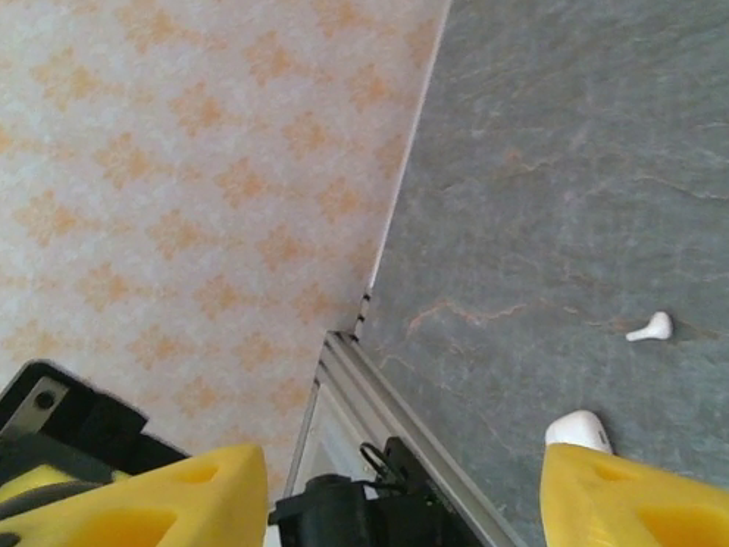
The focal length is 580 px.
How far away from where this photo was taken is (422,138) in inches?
24.51

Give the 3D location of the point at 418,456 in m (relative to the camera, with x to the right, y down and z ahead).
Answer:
(0.053, 0.179, 0.566)

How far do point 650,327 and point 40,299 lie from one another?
0.595 meters

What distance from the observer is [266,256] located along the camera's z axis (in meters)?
0.719

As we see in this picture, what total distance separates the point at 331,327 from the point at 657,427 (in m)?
0.503

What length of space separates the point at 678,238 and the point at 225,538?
0.347m

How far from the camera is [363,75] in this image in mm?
682

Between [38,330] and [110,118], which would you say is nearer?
[110,118]

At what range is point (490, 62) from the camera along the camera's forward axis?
52.7cm

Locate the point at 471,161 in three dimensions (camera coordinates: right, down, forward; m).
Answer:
(0.102, -0.108, 0.541)

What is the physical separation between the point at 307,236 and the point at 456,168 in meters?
0.241

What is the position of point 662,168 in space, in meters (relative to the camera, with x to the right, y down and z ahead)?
(0.193, -0.068, 0.358)

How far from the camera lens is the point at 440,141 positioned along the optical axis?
59.2 cm

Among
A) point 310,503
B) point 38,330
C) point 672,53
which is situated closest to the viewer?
point 672,53

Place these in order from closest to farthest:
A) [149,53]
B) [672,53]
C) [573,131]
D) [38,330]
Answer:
1. [672,53]
2. [573,131]
3. [149,53]
4. [38,330]

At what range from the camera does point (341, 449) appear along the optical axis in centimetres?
71.9

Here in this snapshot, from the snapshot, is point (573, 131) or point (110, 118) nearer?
point (573, 131)

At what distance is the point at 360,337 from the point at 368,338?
0.067ft

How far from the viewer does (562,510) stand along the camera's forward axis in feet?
0.270

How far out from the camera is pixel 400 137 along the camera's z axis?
73.0 cm

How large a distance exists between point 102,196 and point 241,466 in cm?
60.4

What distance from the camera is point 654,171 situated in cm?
36.2

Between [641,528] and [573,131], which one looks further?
[573,131]
